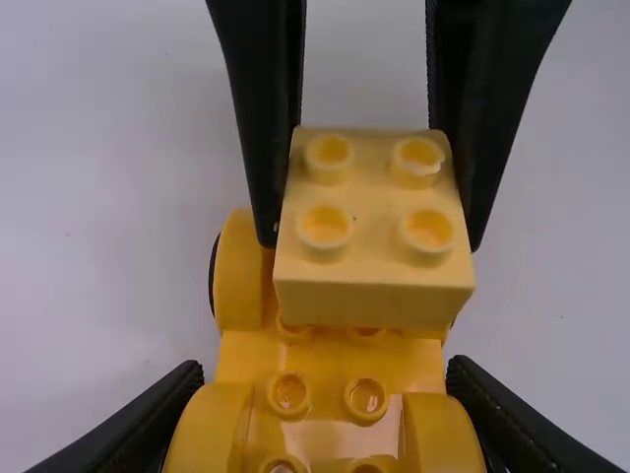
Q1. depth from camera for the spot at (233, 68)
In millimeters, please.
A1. approximately 60 millimetres

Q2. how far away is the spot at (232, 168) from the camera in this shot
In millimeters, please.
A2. approximately 147 millimetres

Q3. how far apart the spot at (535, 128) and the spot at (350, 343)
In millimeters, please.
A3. approximately 141 millimetres

